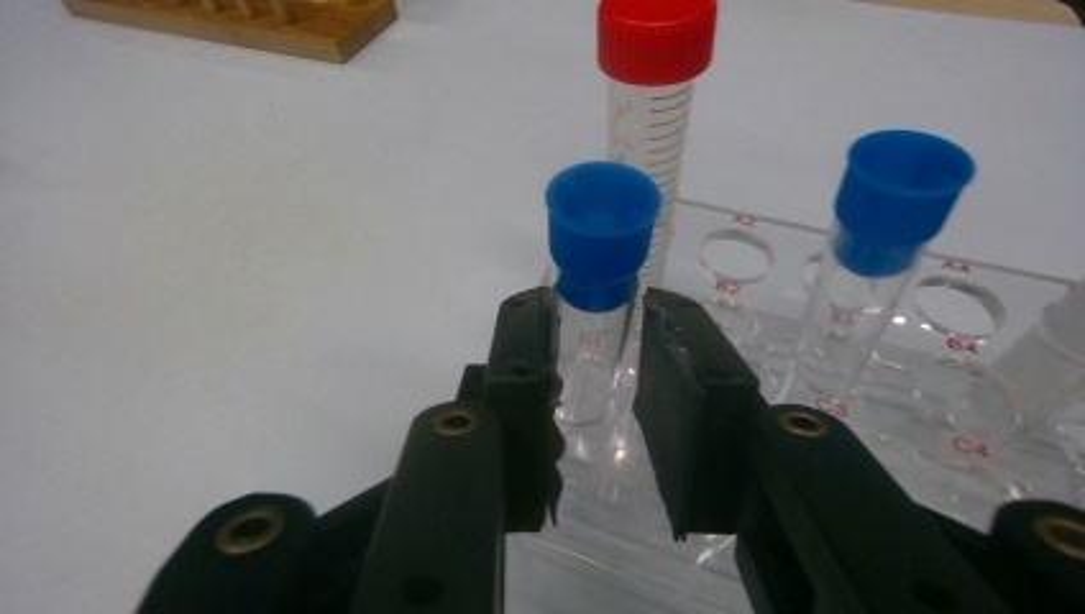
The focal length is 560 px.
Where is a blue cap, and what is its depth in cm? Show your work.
Pixel: (605, 198)
Endpoints: (602, 162), (602, 310)
Apparent span = 310 − 162 = 148 px
Actual span ≈ 2.1 cm
Distance = focal length × actual span ÷ apparent span = 560 × 2.1 ÷ 148 = 7.9 cm
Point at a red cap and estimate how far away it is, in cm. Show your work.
Pixel: (656, 31)
Endpoints: (600, 43), (712, 43)
Apparent span = 712 − 600 = 112 px
Actual span ≈ 1.9 cm
Distance = focal length × actual span ÷ apparent span = 560 × 1.9 ÷ 112 = 9.5 cm
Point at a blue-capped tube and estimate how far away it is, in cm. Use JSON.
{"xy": [909, 172], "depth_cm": 8.9}
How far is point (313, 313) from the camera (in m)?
0.221
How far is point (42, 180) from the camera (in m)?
0.284
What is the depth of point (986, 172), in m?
0.255
